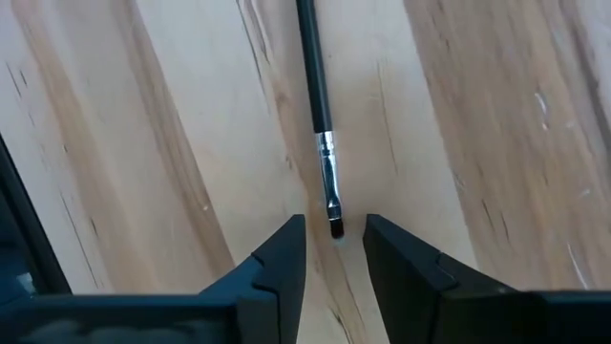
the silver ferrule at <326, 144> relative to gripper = Left by 0.6 centimetres; up by 3.2 centimetres; back by 1.0 centimetres
